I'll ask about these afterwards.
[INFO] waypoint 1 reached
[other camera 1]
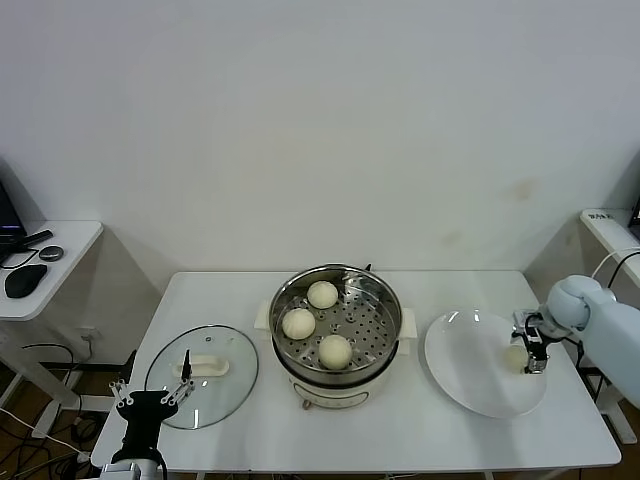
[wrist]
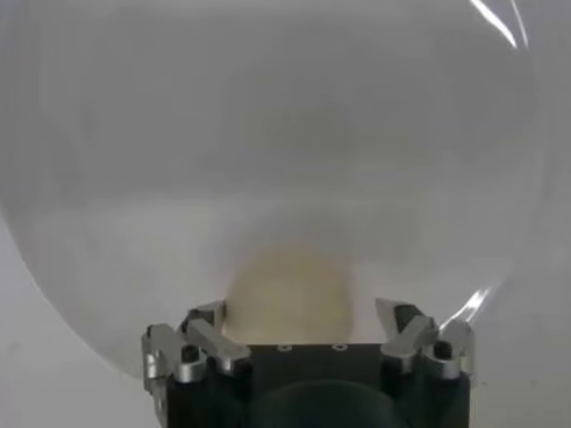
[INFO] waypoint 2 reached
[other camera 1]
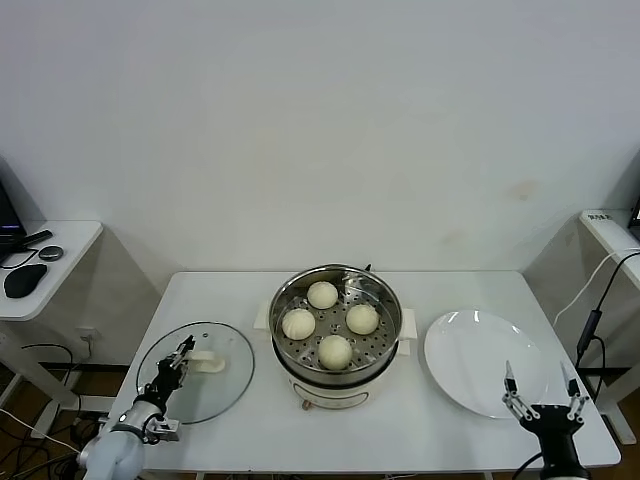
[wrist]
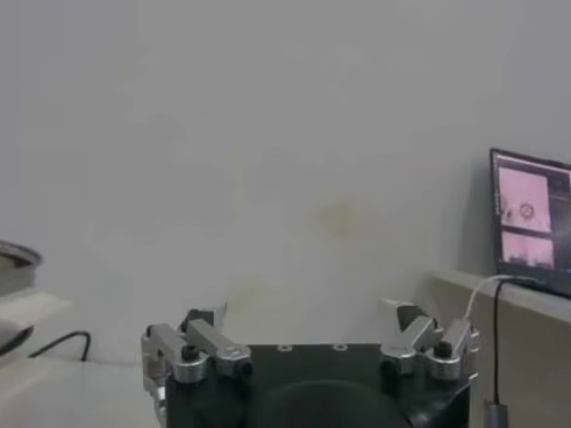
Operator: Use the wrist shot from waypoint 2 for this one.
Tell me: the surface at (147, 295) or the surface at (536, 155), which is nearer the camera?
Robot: The surface at (147, 295) is the nearer one.
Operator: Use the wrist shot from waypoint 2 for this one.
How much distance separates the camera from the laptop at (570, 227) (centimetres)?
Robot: About 75.8 cm from the camera.
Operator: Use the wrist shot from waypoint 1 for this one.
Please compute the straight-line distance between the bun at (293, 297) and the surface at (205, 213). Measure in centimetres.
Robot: Around 7.5 cm.
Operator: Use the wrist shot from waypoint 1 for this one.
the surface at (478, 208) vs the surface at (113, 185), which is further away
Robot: It's the surface at (478, 208).
